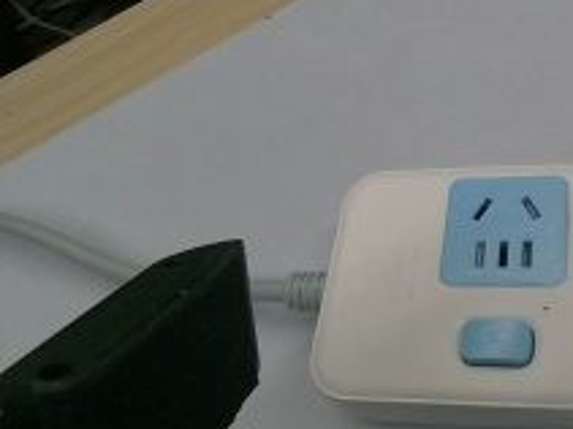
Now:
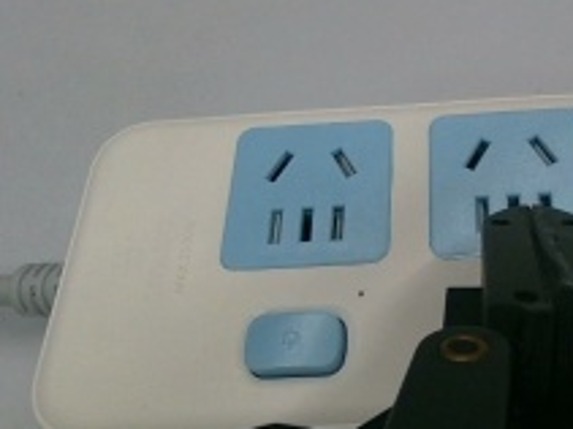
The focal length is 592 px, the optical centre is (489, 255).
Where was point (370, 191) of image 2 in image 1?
[551, 231]
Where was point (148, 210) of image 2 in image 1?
[385, 237]
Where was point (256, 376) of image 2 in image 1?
[467, 363]
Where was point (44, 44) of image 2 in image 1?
[287, 105]
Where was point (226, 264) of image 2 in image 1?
[444, 280]
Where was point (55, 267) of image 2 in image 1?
[314, 275]
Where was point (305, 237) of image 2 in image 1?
[502, 263]
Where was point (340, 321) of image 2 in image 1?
[530, 328]
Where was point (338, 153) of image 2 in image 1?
[526, 200]
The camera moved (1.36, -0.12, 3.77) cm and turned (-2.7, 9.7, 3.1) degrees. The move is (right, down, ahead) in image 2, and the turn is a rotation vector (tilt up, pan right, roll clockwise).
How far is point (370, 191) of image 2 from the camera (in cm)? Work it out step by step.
Same point in image 1: (551, 231)
Lens distortion: small
Without the rotation = (551, 231) rotated by (2.7, -9.7, -3.1) degrees = (448, 202)
Parallax in x = 448 − 370 = 78 px
Pixels from centre = 448 − 489 = -41 px
Depth = (focal length × move right − pixels from centre × move ahead) / parallax = (592 × 1.36 − (-41) × 3.77) / 78 = (805.12 − (-154.57)) / 78 = 959.69 / 78 = 12.3 cm
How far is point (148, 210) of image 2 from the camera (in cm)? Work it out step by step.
Same point in image 1: (385, 237)
Lens distortion: small
Without the rotation = (385, 237) rotated by (2.7, -9.7, -3.1) degrees = (275, 216)
Parallax in x = 275 − 148 = 127 px
Pixels from centre = 275 − 489 = -214 px
Depth = (focal length × move right − pixels from centre × move ahead) / parallax = (592 × 1.36 − (-214) × 3.77) / 127 = (805.12 − (-806.78)) / 127 = 1611.9 / 127 = 12.7 cm
